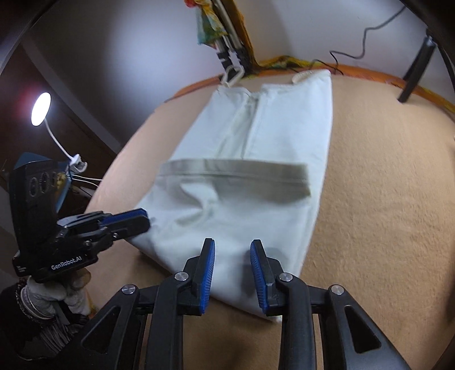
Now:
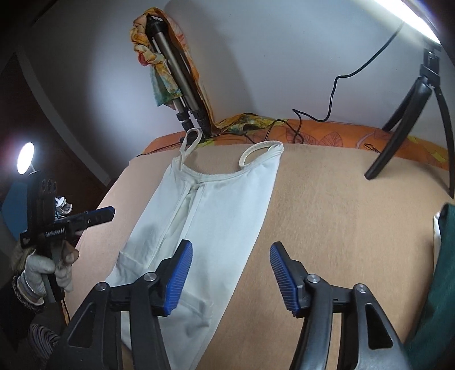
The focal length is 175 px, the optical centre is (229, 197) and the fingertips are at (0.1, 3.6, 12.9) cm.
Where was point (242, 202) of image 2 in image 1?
[310, 100]
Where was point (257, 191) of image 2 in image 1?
[321, 95]
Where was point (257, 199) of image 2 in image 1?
[323, 101]
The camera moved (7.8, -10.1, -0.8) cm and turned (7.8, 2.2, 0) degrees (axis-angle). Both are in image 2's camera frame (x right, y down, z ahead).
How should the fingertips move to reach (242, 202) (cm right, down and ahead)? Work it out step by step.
Match in image 1: (310, 100)
Lens distortion: too large to triangulate
Estimated depth ≈ 20.8 cm
Right of the camera = (x - centre x) * depth / focal length = (242 - 229) * 20.8 / 175 = 1.5 cm
Down from the camera = (y - centre y) * depth / focal length = (202 - 197) * 20.8 / 175 = 0.6 cm
Offset = (right, down, depth) - fingertips = (1.5, 0.6, 20.8) - (0.1, 3.6, 12.9) = (1.4, -3.0, 7.9) cm
Between the fingers? no
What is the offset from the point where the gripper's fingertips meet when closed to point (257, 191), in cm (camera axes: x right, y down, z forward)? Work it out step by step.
Match in image 1: (321, 95)
Lens distortion: too large to triangulate
Estimated depth ≈ 20.7 cm
Right of the camera = (x - centre x) * depth / focal length = (257 - 229) * 20.7 / 175 = 3.3 cm
Down from the camera = (y - centre y) * depth / focal length = (191 - 197) * 20.7 / 175 = -0.7 cm
Offset = (right, down, depth) - fingertips = (3.3, -0.7, 20.7) - (0.1, 3.6, 12.9) = (3.2, -4.3, 7.8) cm
Between the fingers? no
